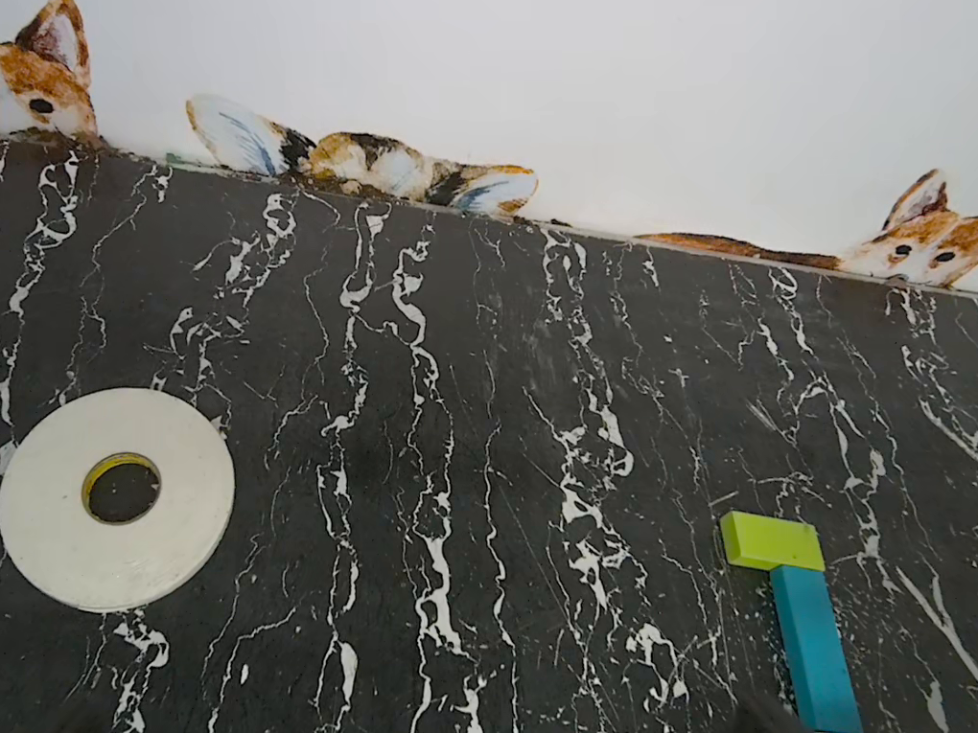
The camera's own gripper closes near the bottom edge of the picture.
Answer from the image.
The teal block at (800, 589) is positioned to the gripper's right.
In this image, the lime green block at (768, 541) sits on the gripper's right.
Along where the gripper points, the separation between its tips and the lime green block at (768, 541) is 259 mm.
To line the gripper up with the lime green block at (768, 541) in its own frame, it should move 225 mm to the right and 193 mm down.
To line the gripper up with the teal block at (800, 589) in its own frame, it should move 237 mm to the right and 208 mm down.
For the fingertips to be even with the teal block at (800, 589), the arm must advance 235 mm.
